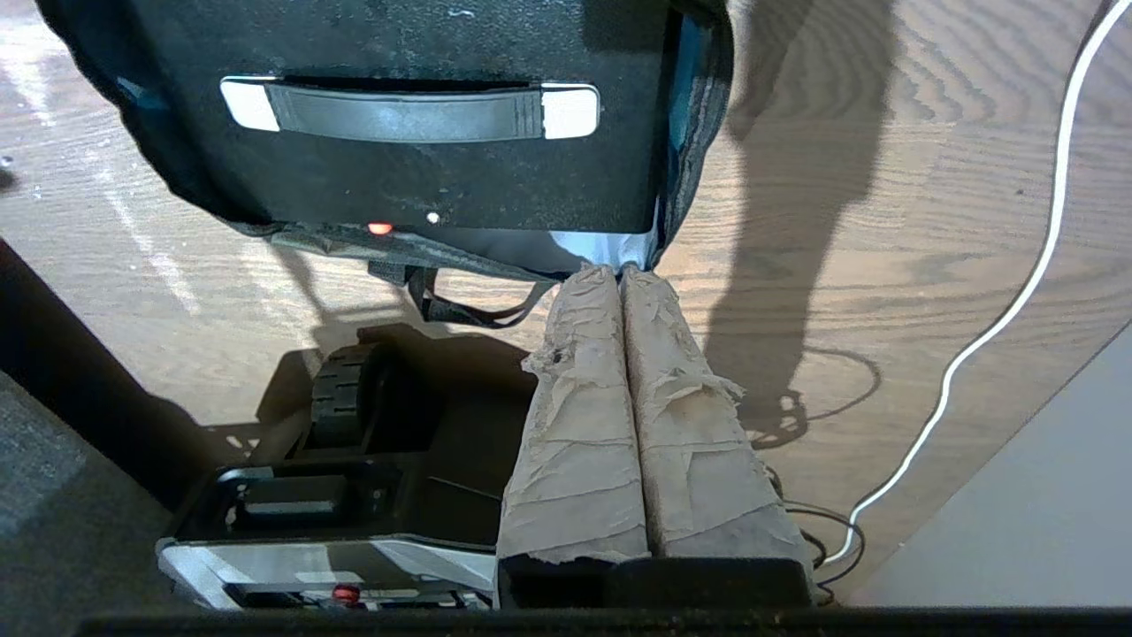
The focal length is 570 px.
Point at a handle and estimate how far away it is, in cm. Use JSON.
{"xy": [548, 111], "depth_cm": 28.9}
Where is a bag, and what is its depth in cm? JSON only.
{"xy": [497, 126], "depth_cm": 29.2}
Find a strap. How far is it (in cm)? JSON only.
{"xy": [442, 310], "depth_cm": 61.4}
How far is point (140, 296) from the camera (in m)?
0.636
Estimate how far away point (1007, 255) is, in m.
0.527
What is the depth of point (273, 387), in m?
0.751
